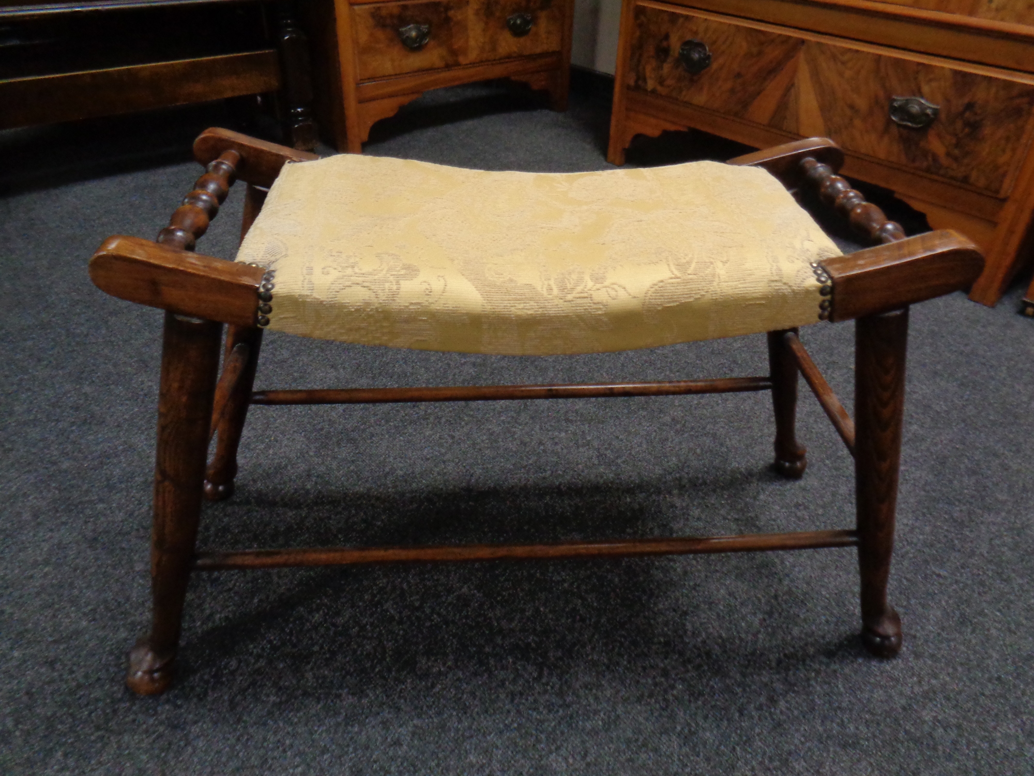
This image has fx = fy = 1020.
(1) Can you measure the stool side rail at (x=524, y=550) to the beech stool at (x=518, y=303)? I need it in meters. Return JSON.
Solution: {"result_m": 0.207}
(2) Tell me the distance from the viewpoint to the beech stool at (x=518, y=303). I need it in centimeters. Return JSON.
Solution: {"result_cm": 63.7}
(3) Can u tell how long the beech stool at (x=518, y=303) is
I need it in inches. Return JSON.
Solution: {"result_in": 22.9}
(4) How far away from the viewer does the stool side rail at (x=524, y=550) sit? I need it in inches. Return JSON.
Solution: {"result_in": 29.6}
